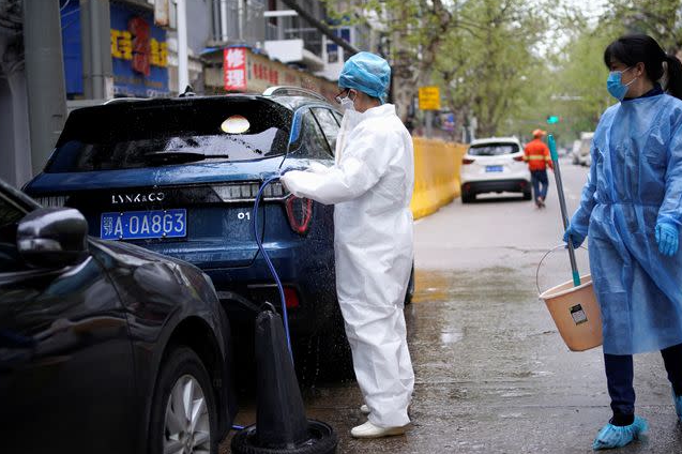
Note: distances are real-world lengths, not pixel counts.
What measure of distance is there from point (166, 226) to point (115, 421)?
2.12 m

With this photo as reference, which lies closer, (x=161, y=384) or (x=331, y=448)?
(x=161, y=384)

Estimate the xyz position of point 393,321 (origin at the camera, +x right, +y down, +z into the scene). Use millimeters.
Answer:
(246, 444, 4502)

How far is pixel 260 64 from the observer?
24.7m

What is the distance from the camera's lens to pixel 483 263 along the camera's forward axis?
38.4 ft

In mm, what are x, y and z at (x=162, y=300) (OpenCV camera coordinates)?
(-603, 247, 3250)

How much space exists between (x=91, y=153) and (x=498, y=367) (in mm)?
2790

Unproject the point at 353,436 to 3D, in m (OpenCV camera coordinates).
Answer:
(0.06, 1.00, 4.58)

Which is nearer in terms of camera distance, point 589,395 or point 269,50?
point 589,395

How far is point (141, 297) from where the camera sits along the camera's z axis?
10.2ft

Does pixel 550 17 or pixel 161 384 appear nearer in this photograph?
pixel 161 384

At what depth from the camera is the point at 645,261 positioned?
421 centimetres

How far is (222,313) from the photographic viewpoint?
156 inches

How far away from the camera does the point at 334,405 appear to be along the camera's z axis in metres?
5.25

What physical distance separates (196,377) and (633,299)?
197cm

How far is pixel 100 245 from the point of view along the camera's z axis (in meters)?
3.07

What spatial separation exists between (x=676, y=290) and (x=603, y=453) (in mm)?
783

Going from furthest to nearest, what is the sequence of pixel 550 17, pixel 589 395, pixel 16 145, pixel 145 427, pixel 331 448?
pixel 550 17 > pixel 16 145 > pixel 589 395 > pixel 331 448 > pixel 145 427

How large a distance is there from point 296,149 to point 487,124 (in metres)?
63.3

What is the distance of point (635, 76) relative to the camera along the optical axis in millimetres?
4321

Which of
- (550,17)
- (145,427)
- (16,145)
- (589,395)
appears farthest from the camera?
(550,17)

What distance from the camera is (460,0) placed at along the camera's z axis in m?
36.4

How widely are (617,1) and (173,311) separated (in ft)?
116
